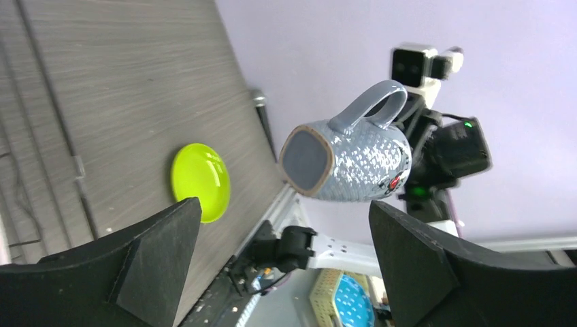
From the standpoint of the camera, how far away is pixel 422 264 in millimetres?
89

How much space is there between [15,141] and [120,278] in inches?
14.29

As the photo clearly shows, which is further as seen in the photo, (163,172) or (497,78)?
(497,78)

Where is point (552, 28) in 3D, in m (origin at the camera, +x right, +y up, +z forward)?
(0.534, 0.272, 0.589)

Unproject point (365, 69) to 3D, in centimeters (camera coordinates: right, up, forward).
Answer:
(19.3, 23.5, 73.3)

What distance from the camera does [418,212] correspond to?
39.7cm

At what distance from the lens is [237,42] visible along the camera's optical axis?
0.806 metres

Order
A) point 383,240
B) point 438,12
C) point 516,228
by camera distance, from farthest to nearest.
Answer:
point 516,228 > point 438,12 > point 383,240

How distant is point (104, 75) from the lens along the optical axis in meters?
0.436

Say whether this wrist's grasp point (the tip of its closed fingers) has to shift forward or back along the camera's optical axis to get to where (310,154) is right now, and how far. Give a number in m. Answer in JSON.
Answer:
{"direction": "forward", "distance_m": 0.042}

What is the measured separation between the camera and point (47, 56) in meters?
0.371

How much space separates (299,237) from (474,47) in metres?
0.565

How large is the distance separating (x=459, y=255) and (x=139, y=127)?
499 millimetres

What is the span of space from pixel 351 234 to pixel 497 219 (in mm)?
402

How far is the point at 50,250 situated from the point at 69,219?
0.126 ft

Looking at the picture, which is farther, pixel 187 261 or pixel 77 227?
pixel 77 227

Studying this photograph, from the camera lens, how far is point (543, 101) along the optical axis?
64.2 cm

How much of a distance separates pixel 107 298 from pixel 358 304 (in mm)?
1118

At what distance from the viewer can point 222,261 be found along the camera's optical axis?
1.921ft

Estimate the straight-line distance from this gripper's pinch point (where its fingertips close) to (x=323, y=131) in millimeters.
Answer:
60

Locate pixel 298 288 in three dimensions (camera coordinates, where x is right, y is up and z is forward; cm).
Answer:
(2.8, -35.7, 84.2)

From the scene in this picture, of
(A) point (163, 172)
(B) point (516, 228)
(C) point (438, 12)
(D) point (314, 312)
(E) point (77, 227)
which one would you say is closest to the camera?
(E) point (77, 227)

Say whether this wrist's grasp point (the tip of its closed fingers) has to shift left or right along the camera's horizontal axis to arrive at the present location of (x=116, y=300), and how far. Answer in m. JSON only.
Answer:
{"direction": "left", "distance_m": 0.042}

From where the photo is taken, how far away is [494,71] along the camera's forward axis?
649 mm

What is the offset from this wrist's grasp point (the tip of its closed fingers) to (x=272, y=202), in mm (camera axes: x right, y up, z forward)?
(-41, -88, 661)

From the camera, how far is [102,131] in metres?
0.416

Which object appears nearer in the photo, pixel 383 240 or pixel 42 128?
pixel 383 240
